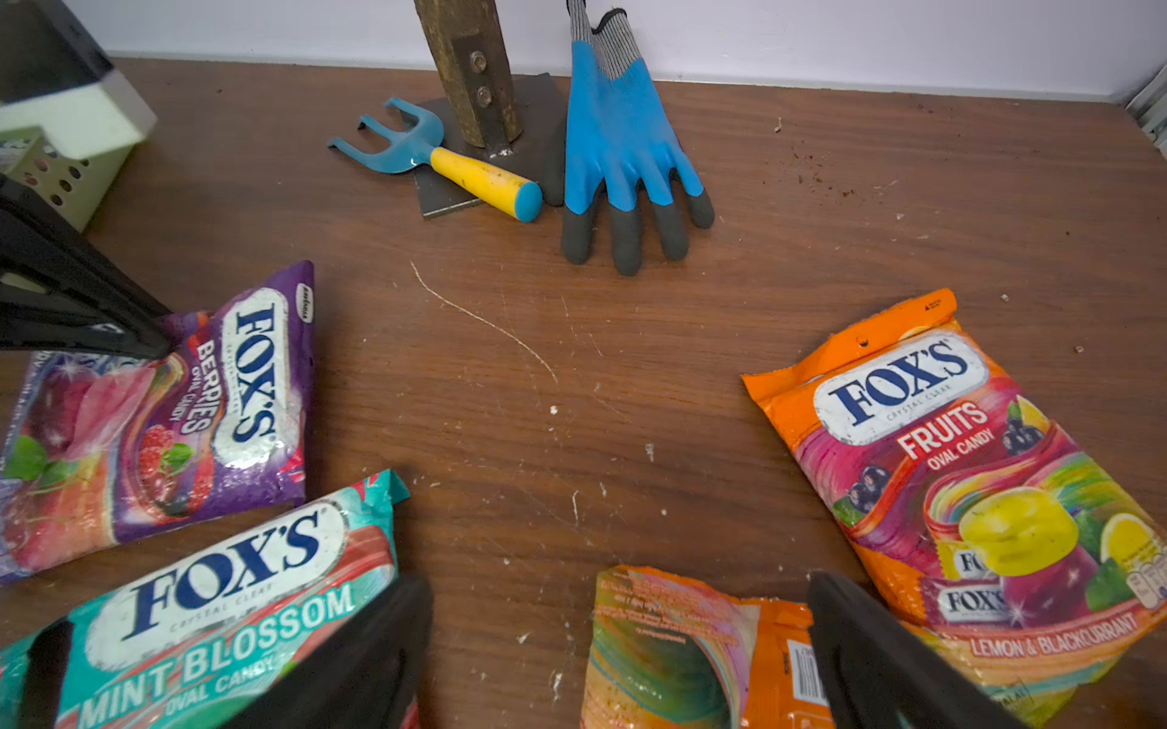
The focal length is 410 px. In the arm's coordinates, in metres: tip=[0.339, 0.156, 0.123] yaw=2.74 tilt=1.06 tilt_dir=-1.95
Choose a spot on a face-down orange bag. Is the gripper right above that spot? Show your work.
Face-down orange bag: at (682, 650)
Going straight down, the gripper lands at: (613, 629)
Gap right in the image ≈ 0.027 m
Gap up in the image ≈ -0.007 m
Image right, in the arm's axes = (cos(yaw), sin(yaw)) = (cos(2.74), sin(2.74)) = (-0.920, 0.391)
Image up, in the arm's axes = (-sin(yaw), cos(yaw)) = (-0.391, -0.920)
Move = gap right × image right + gap up × image up = 0.027 × (-0.920, 0.391) + (-0.007) × (-0.391, -0.920) = (-0.022, 0.017) m
Target = tip + move = (0.339, 0.156) + (-0.022, 0.017) = (0.317, 0.173) m
Length of the move = √((-0.022)² + 0.017²) = 0.028 m
Lined up (within 0.02 m)? 0.028 ≥ 0.02, so no
